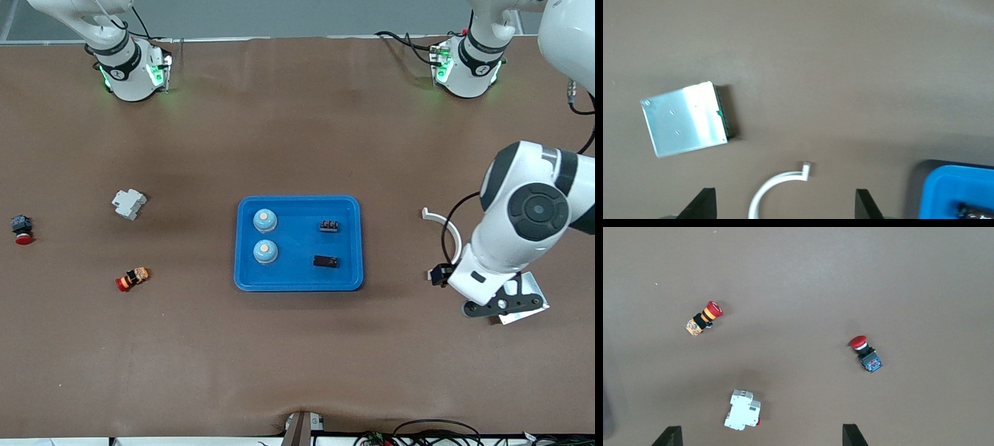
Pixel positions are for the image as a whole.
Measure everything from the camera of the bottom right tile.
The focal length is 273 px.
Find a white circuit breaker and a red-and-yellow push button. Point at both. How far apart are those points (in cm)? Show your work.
White circuit breaker: at (742, 410), depth ≈ 58.2 cm
Red-and-yellow push button: at (703, 318), depth ≈ 56.3 cm
Gap across the image ≈ 21.2 cm
Depth gap = 58.2 − 56.3 = 1.9 cm
Distance = √(gap across the image² + depth gap²) = √(21.2² + 1.9²) = 21.3 cm
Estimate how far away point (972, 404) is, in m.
0.632
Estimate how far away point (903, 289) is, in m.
0.591
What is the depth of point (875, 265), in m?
0.582
